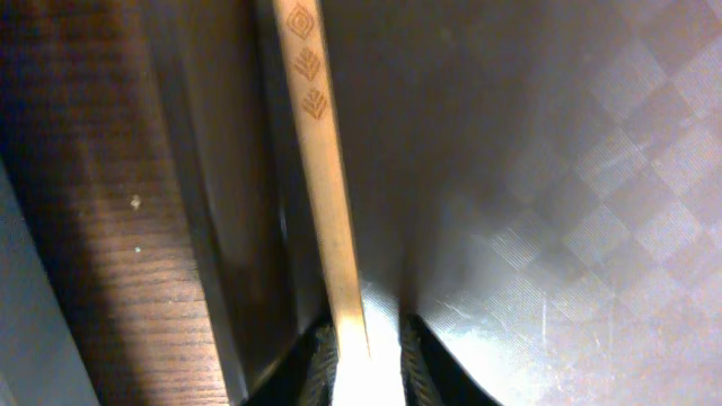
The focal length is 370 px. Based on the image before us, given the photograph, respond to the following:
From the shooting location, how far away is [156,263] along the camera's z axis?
0.286 feet

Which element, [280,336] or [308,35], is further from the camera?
[280,336]

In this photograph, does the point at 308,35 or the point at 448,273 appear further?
the point at 448,273

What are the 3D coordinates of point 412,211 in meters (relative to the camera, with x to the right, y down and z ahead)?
(0.011, 0.002, 0.084)

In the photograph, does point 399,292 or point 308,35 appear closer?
point 308,35

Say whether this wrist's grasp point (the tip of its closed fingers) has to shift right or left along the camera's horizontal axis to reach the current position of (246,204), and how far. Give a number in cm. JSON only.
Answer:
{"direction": "left", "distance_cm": 2.3}

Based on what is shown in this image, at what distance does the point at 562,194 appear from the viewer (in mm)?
84

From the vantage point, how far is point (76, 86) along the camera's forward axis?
0.073m

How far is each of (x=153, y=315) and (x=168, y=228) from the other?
2.6 centimetres

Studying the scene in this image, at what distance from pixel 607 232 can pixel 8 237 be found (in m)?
0.136

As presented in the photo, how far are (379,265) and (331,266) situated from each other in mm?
12

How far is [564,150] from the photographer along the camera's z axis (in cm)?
8.0

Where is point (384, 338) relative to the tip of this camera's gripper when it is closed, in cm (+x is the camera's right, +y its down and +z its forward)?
(0.6, 0.2, 0.1)

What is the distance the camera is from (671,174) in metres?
0.083

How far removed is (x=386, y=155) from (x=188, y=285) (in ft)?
0.190

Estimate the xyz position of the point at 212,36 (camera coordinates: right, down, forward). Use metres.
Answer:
(-0.027, -0.030, 0.065)

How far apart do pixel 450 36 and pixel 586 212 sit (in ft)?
0.169

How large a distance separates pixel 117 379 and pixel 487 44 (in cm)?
12.6

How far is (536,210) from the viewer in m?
0.085

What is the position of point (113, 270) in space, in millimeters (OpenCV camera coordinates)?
(-61, 16, 88)

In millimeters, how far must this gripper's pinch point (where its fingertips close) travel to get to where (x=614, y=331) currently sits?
69

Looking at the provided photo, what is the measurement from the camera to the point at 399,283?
9.1cm

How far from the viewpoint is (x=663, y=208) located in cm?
8.6

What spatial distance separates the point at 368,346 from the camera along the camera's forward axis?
9.5 cm
